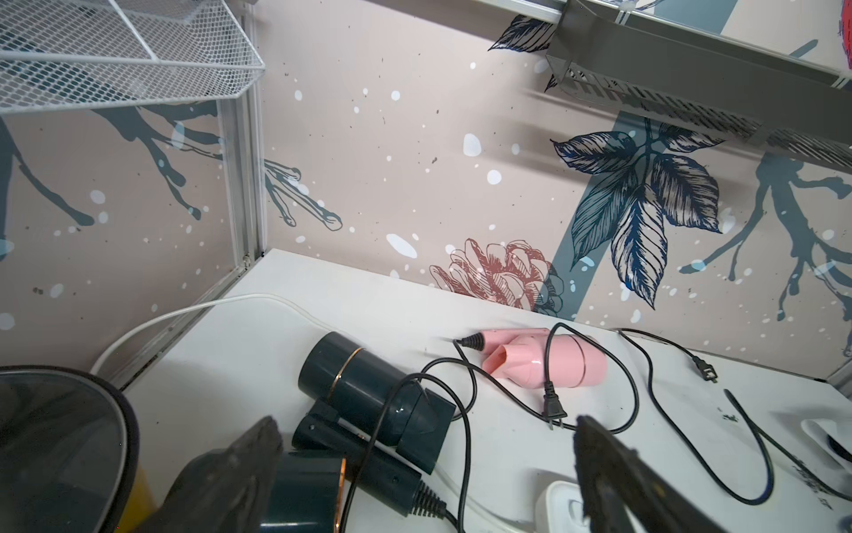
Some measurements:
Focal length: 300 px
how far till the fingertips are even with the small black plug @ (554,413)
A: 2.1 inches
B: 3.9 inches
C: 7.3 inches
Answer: C
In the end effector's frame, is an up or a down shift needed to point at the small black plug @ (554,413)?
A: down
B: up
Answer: A
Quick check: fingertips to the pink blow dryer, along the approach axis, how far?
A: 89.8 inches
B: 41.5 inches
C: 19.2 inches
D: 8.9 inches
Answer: D
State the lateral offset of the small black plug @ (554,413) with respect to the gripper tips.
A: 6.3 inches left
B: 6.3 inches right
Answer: B
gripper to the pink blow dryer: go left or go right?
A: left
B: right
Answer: B
